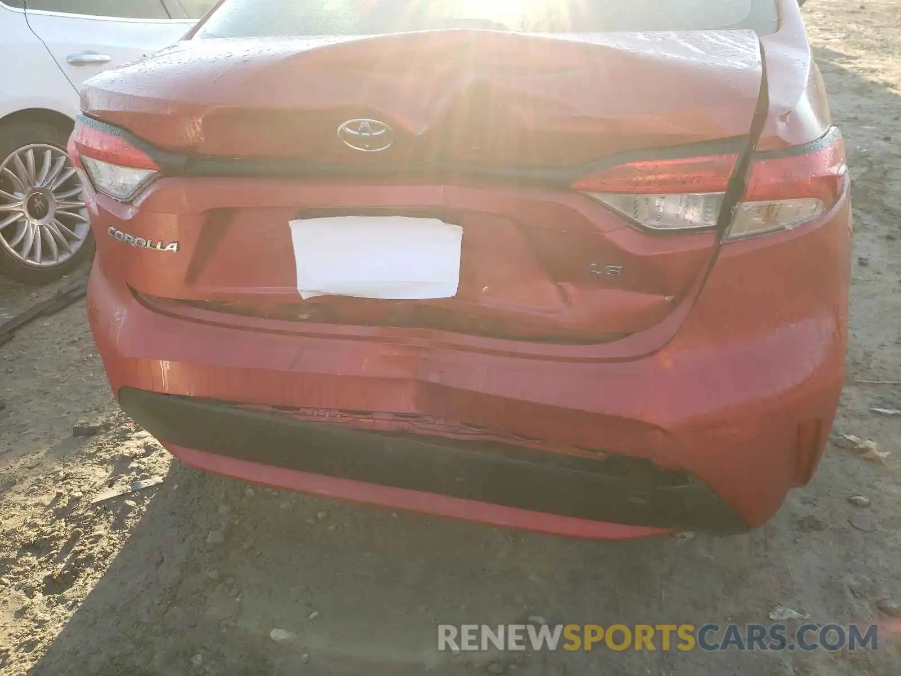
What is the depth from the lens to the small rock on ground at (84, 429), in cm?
270.5
